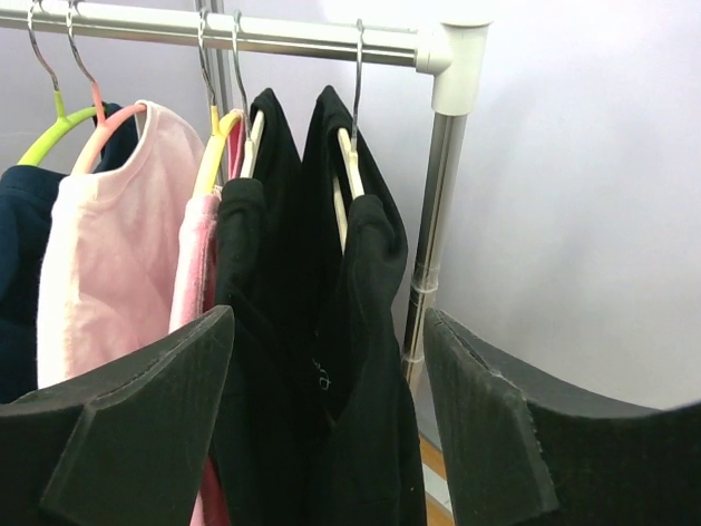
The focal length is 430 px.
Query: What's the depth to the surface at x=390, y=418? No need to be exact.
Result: 20 cm.
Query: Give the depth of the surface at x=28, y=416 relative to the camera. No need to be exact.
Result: 5 cm.
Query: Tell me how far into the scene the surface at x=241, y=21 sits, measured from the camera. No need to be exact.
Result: 26 cm.
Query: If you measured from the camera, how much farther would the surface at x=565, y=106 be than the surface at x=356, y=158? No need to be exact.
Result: 6 cm.
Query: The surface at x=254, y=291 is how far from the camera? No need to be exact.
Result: 23 cm.
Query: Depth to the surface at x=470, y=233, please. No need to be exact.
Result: 48 cm.
